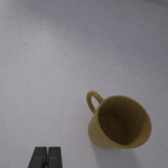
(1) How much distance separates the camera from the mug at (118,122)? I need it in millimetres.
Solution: Around 302 mm.
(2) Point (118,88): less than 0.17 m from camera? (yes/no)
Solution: no
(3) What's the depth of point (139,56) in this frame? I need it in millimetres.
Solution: 406 mm.
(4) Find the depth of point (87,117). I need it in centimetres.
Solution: I'd estimate 30.6 cm.
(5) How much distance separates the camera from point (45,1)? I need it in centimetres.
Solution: Roughly 52.4 cm from the viewpoint.
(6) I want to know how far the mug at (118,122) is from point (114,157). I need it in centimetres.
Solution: It comes to 7.0 cm.
